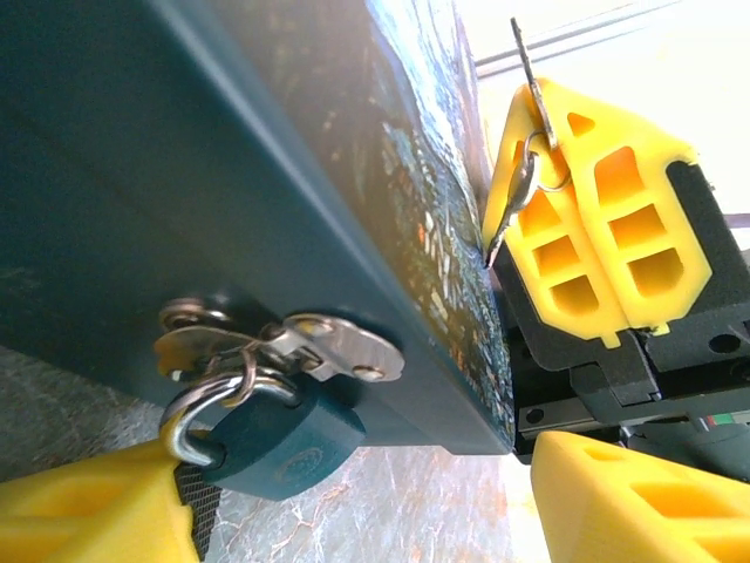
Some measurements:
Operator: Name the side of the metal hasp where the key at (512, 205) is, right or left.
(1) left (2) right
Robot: (2) right
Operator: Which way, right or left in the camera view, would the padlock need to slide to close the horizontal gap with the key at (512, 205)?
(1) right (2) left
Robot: (1) right
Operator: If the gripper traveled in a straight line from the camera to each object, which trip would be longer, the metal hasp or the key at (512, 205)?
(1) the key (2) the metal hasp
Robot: (1) the key
